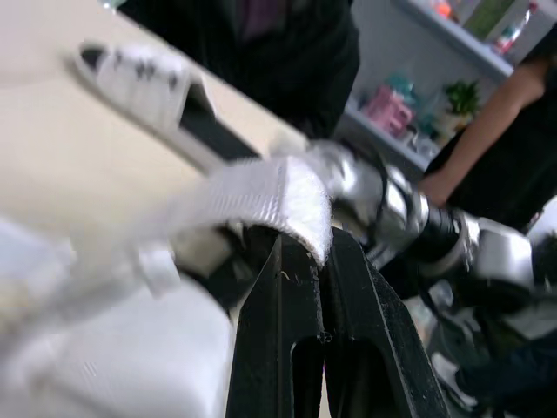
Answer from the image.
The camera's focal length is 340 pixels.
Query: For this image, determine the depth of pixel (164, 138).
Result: roughly 39.7 cm
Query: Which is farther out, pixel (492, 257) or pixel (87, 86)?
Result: pixel (87, 86)
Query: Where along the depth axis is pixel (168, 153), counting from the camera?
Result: roughly 38.3 cm
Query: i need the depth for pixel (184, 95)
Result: roughly 38.3 cm
